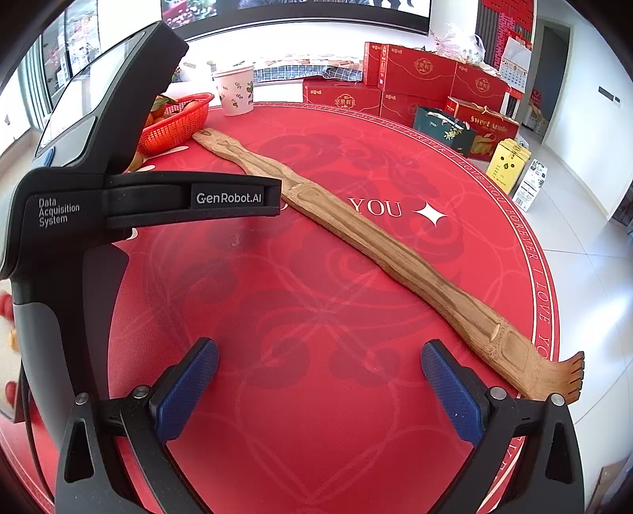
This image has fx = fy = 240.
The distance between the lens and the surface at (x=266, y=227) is 16.5 cm.
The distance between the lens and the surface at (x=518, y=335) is 10.4 cm.
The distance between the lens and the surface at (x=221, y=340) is 11.7 cm.
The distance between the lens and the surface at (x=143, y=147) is 22.9 cm.
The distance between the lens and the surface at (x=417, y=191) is 19.5 cm.
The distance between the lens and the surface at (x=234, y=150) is 22.5 cm.
